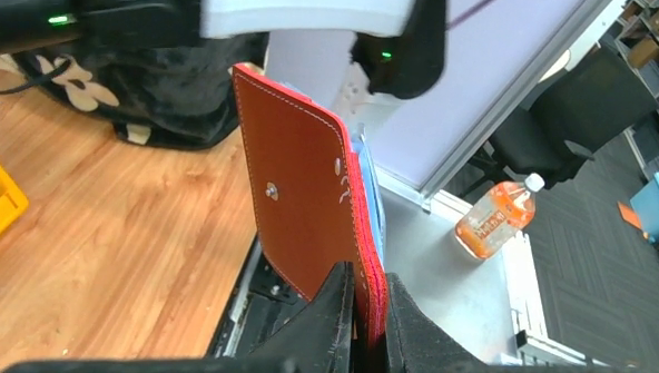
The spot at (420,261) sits 87.5cm from the camera.
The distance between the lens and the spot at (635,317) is 267.9cm.
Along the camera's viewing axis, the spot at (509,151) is 234.7cm out.
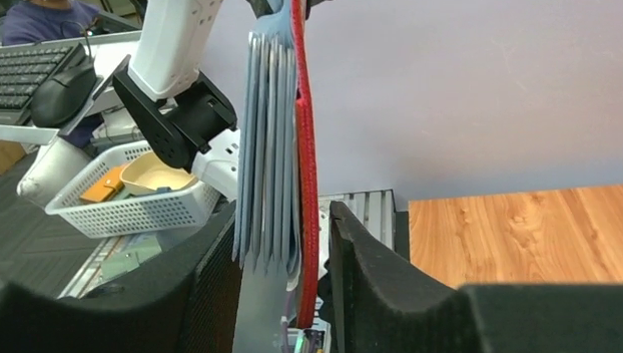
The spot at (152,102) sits 45.5cm from the camera.
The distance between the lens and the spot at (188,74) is 44.7cm.
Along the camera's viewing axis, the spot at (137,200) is 78.1cm out.
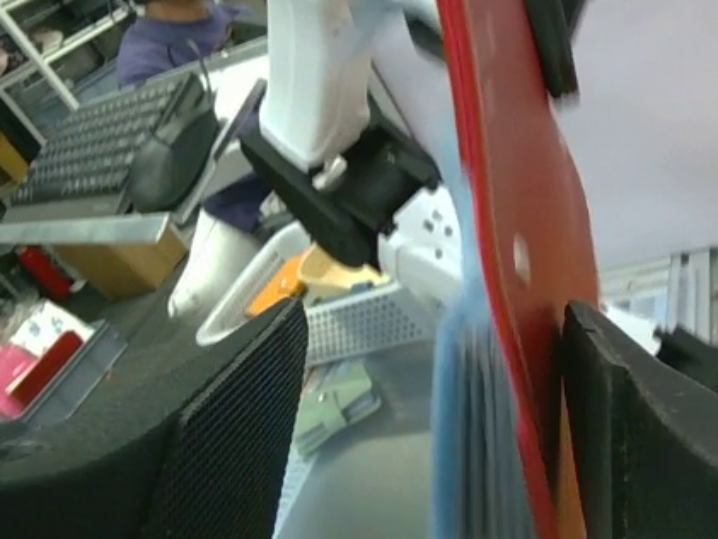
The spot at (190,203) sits 54.8cm from the camera.
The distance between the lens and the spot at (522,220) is 12.7cm.
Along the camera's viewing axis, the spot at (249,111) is 57.5cm out.
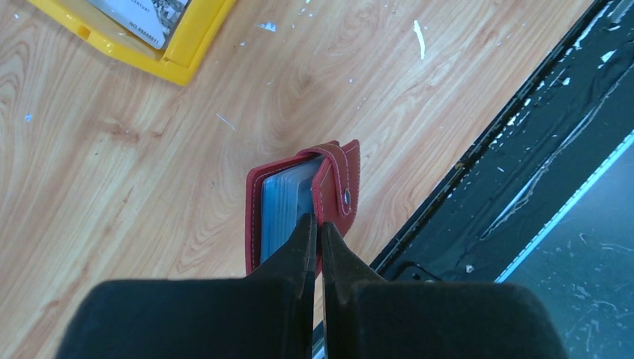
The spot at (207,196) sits 32.5cm from the camera.
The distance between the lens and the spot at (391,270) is 36.4cm.
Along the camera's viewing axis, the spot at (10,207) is 31.5cm out.
